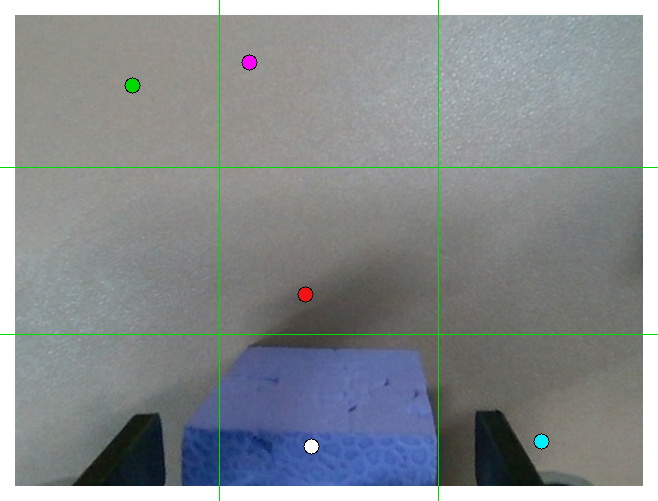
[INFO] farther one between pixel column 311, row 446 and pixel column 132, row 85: pixel column 132, row 85
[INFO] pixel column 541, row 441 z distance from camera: 0.181 m
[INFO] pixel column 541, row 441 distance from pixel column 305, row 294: 0.095 m
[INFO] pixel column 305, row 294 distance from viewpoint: 0.182 m
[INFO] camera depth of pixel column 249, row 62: 0.173 m
